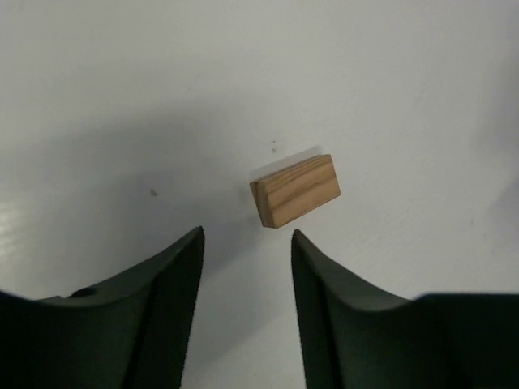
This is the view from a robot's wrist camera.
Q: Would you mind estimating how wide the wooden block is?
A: approximately 1.2 in
